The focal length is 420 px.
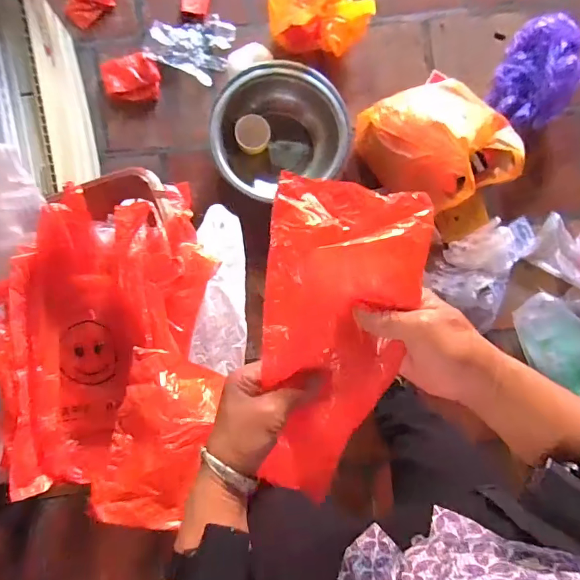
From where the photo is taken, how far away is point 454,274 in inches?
46.12

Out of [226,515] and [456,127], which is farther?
[456,127]

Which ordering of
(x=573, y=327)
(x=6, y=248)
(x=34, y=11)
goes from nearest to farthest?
1. (x=6, y=248)
2. (x=34, y=11)
3. (x=573, y=327)

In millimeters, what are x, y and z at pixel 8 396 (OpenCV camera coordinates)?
(-413, 157, 607)

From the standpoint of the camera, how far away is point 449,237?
1225 millimetres

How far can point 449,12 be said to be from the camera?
125.3 cm

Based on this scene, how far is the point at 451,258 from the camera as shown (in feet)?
3.851

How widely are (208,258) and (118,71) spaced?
2.580 feet

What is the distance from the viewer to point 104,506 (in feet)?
1.841

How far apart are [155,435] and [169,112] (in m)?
0.910

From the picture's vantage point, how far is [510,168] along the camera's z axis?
113.0cm

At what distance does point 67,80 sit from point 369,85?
0.809 metres

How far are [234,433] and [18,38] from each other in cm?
99.4

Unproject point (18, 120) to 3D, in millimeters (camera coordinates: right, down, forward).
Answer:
(-562, -350, 861)

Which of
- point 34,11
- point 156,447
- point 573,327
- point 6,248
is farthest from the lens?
point 573,327

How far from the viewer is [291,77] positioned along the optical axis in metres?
1.074

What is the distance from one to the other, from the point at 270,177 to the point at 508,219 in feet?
2.388

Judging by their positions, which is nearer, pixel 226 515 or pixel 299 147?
pixel 226 515

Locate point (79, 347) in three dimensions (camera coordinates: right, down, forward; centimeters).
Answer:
(-33.4, 9.1, 66.1)

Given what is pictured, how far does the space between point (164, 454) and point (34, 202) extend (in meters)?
0.441

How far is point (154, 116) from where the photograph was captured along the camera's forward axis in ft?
3.785

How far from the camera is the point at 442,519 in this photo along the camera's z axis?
39.6cm

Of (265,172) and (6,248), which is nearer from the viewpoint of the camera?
(6,248)
